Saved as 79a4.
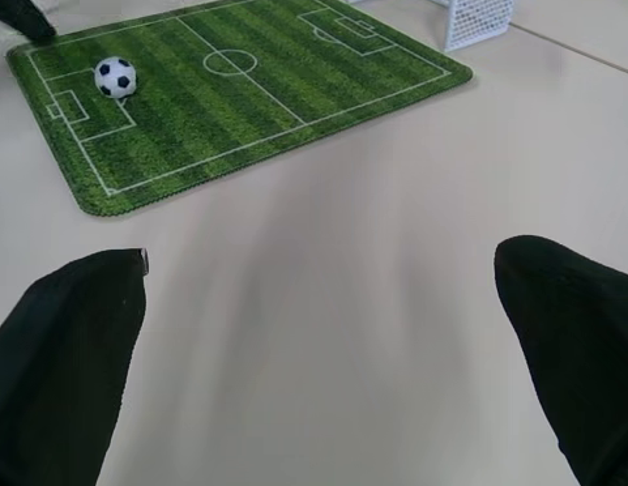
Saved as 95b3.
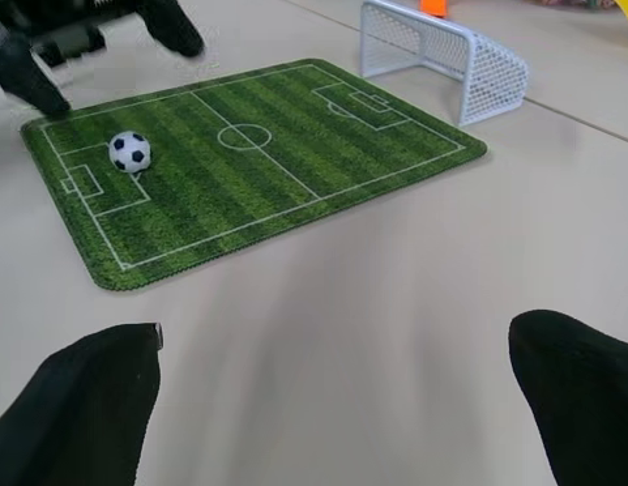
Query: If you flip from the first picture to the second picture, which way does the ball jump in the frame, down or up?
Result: Down.
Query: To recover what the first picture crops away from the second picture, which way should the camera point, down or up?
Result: Up.
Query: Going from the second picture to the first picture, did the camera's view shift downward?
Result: Yes.
